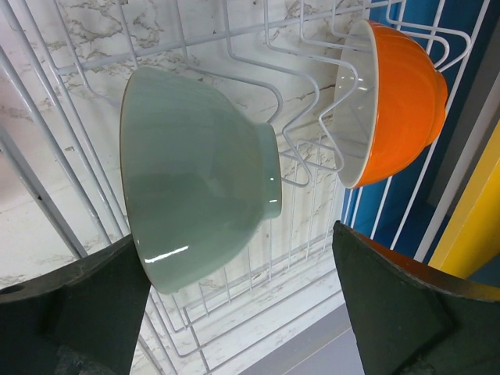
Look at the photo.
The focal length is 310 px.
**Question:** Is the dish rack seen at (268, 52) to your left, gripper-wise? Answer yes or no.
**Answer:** No

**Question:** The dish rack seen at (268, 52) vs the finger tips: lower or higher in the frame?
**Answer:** Higher

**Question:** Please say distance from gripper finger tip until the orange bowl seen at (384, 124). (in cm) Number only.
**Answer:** 10.4

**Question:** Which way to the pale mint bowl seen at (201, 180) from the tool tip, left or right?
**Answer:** left

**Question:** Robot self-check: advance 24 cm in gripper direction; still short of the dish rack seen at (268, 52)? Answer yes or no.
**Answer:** No

